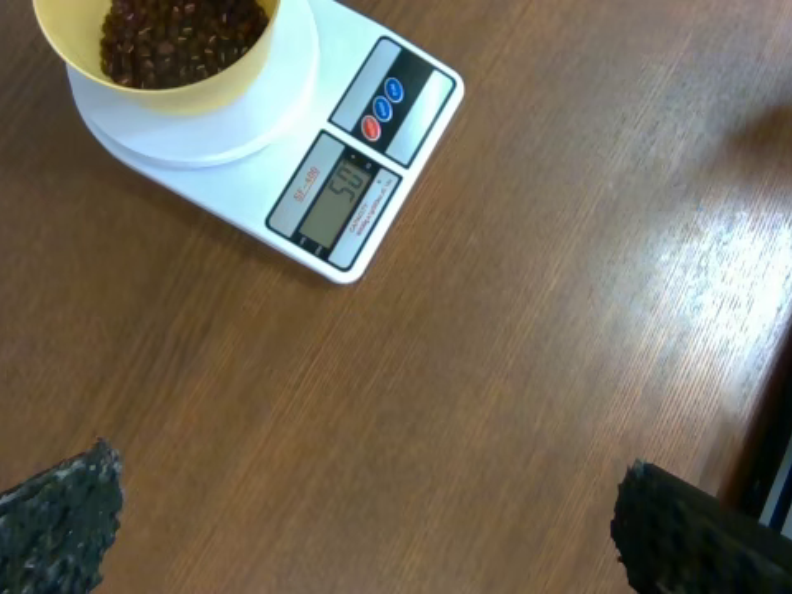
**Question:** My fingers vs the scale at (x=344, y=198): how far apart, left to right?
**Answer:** 1.9 cm to the left.

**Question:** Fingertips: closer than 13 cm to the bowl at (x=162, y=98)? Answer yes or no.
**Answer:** No.

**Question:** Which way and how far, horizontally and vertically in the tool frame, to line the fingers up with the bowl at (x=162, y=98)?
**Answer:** 10.2 cm to the left, then 4.6 cm up.

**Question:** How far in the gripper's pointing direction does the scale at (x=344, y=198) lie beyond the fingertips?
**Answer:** 23.5 cm.

